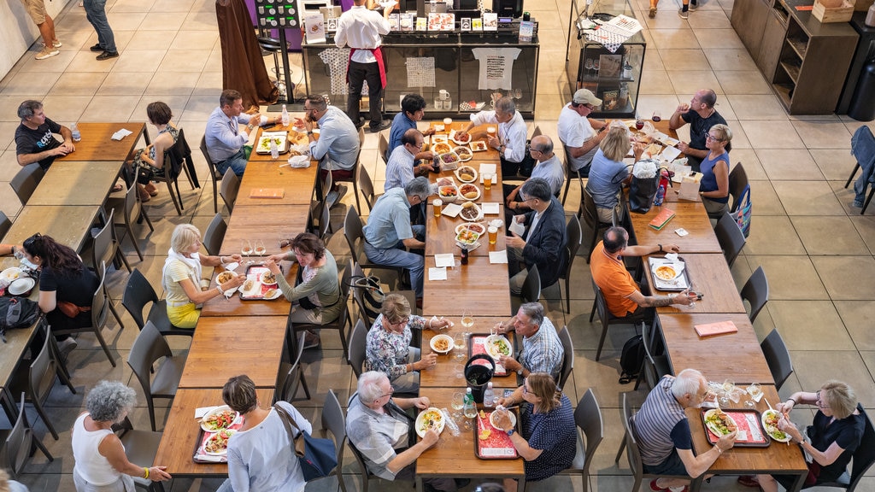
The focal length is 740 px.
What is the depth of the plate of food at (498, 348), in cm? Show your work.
Endpoints: (484, 346), (512, 346)
True size ≈ 24.3 cm
Size in pixels = 512 - 484 = 28 px
Depth = focal length · true size / size in pixels = 740 · 24.3 / 28 = 642.2 cm
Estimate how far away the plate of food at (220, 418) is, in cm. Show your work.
Endpoints: (199, 421), (240, 416)
True size ≈ 32.0 cm
Size in pixels = √((240 - 199)² + (421 - 416)²) = 41 px
Depth = focal length · true size / size in pixels = 740 · 32.0 / 41 = 577.6 cm
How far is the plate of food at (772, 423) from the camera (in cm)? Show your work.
Endpoints: (770, 408), (784, 443)
True size ≈ 28.8 cm
Size in pixels = √((784 - 770)² + (443 - 408)²) = 38 px
Depth = focal length · true size / size in pixels = 740 · 28.8 / 38 = 560.8 cm
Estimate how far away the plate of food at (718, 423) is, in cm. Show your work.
Endpoints: (704, 423), (735, 423)
True size ≈ 24.5 cm
Size in pixels = 735 - 704 = 31 px
Depth = focal length · true size / size in pixels = 740 · 24.5 / 31 = 584.8 cm
